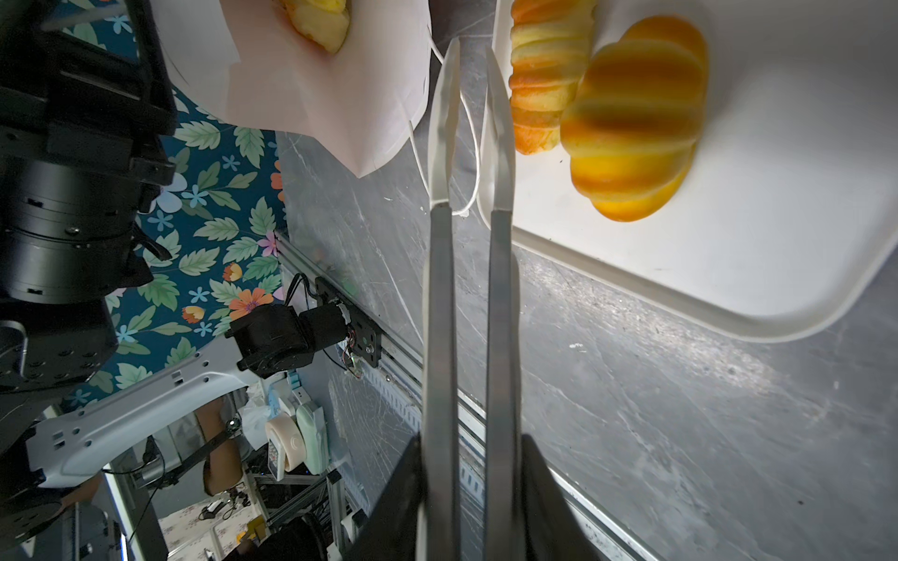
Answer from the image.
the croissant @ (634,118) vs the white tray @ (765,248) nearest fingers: the croissant
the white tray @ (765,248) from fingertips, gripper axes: 15.1 cm to the right, 2.5 cm up, 8.4 cm forward
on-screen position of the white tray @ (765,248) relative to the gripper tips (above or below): above
